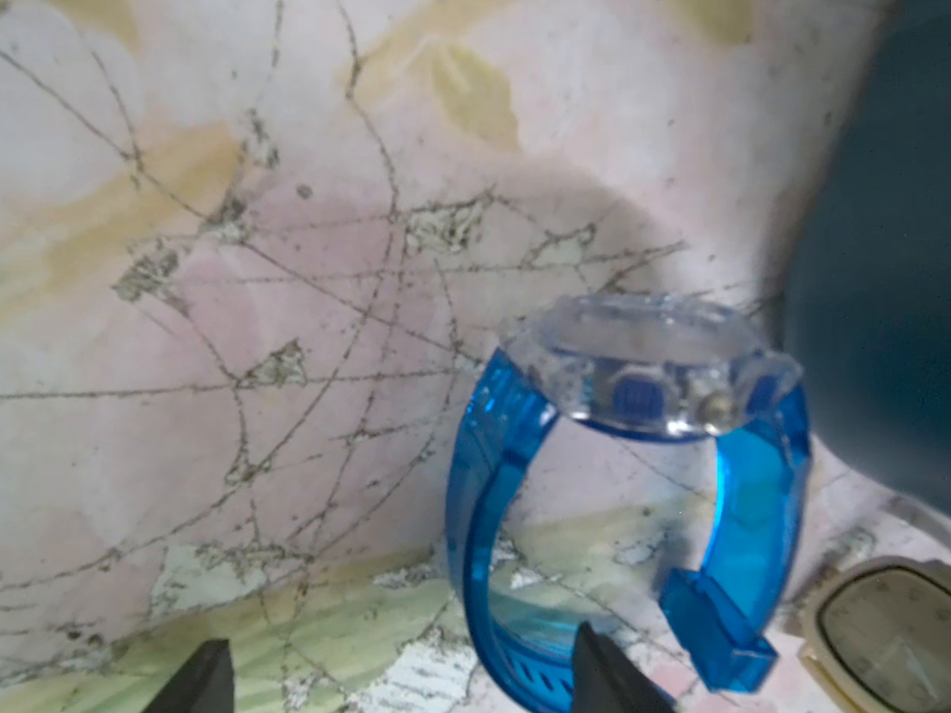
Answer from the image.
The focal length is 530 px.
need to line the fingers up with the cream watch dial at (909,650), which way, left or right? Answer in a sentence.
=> Relative to the end effector, the cream watch dial at (909,650) falls on the right.
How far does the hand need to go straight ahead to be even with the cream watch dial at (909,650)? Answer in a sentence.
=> Along the tool axis, the cream watch dial at (909,650) sits beyond the tool tip by 1.8cm.
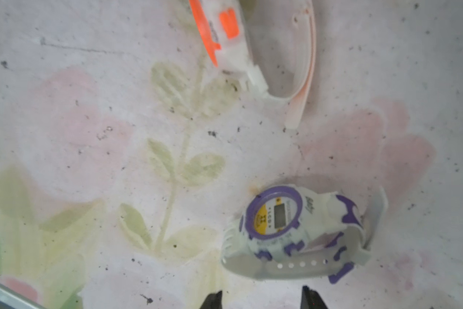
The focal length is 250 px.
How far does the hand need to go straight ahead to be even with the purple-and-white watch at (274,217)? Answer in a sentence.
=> Along the tool axis, the purple-and-white watch at (274,217) sits beyond the tool tip by 2.1cm.
